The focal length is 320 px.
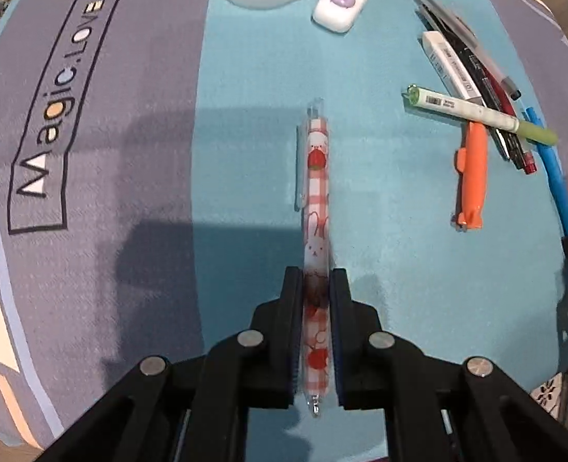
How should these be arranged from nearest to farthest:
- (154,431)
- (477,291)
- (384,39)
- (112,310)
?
1. (154,431)
2. (112,310)
3. (477,291)
4. (384,39)

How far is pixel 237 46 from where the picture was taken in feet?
0.486

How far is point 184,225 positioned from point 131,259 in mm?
28

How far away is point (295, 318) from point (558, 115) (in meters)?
0.274

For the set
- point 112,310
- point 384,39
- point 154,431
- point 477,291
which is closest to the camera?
point 154,431

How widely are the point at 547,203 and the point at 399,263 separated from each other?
0.428 feet

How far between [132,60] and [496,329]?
9.66 inches

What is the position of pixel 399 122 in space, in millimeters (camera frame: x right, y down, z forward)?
(61, -57, 153)

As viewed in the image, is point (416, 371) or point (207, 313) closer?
point (416, 371)

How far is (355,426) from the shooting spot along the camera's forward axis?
0.411 feet

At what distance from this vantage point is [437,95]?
14.2 cm

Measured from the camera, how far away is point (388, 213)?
5.61 inches

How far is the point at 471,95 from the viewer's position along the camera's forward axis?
153 millimetres

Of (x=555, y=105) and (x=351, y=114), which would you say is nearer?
(x=351, y=114)

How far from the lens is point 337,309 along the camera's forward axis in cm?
9.3

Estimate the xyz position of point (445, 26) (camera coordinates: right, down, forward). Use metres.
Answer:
(0.109, -0.139, 0.164)

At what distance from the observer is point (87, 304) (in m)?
0.117

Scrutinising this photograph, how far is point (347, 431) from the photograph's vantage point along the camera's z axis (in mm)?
124

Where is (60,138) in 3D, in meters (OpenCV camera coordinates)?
(-0.114, -0.042, 0.125)

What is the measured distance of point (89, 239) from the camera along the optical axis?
121 millimetres

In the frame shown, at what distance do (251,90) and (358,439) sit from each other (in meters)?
0.176

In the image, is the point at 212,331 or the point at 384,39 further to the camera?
the point at 384,39
